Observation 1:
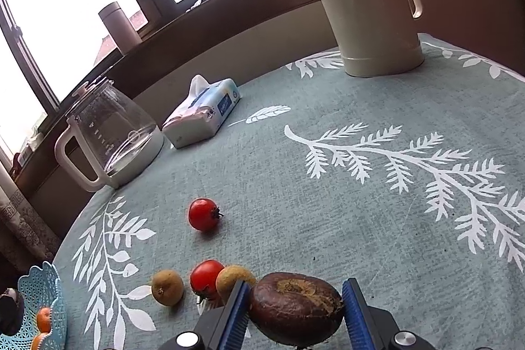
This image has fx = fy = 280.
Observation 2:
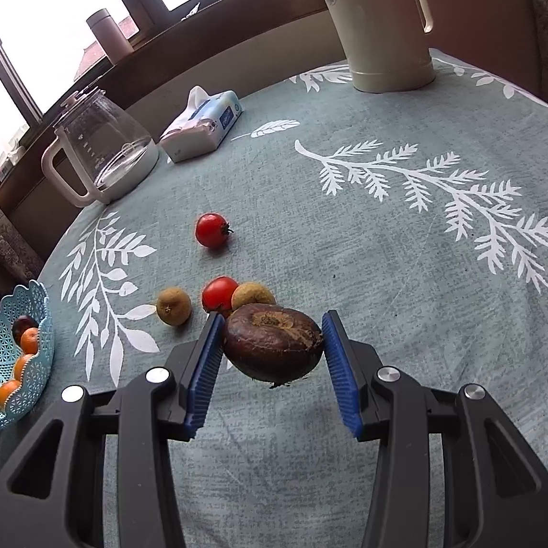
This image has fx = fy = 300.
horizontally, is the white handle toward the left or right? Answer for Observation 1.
Right.
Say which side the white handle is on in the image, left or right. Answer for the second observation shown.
Right.
